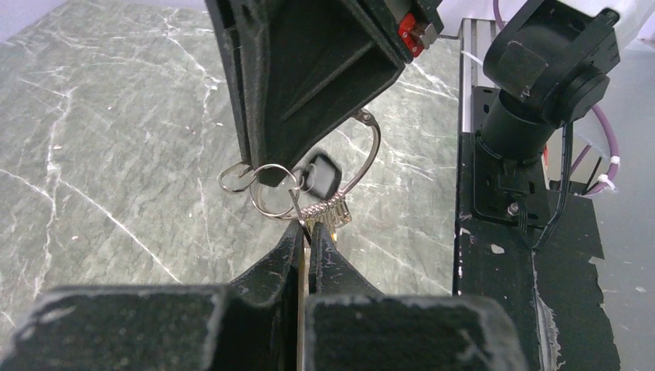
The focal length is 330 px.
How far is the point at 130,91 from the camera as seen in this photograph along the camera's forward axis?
44.4 cm

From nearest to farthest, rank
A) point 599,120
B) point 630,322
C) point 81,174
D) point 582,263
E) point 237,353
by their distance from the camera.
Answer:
point 237,353, point 630,322, point 582,263, point 81,174, point 599,120

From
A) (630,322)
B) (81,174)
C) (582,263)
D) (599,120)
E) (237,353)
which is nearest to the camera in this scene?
(237,353)

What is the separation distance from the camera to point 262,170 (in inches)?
5.77

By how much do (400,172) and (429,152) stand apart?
0.045 metres

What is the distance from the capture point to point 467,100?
0.422m

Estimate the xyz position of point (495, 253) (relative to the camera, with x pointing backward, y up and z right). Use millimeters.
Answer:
(-294, -58, 150)

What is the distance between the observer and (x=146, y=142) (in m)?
0.387

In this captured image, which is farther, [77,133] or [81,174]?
[77,133]

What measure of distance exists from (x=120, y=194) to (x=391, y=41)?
32.9cm

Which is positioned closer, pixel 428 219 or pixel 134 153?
pixel 428 219

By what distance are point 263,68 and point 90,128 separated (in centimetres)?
39.9

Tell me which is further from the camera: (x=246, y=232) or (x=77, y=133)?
(x=77, y=133)

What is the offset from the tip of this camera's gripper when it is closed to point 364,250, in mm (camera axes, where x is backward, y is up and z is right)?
(-150, -39, 40)

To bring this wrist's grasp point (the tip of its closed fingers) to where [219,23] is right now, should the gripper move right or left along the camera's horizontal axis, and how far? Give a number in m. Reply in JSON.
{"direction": "left", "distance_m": 0.032}

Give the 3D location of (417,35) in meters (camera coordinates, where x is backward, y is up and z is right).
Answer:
(-0.120, 0.055, 0.033)

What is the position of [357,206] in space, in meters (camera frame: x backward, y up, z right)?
(-0.327, -0.019, 0.030)

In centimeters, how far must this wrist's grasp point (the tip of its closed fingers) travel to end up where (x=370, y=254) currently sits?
16.0

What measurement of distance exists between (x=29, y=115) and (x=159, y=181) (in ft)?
0.745

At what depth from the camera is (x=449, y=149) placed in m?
0.372

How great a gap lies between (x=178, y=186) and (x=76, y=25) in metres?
0.434

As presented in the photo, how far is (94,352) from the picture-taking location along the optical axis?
3.0cm

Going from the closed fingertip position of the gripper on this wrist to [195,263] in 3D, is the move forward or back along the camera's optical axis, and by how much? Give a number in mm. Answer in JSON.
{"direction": "forward", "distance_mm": 145}

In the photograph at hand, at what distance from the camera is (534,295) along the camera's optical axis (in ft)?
0.884

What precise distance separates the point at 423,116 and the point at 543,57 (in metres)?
0.163

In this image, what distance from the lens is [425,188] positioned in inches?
13.36

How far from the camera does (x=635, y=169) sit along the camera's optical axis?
1.134ft
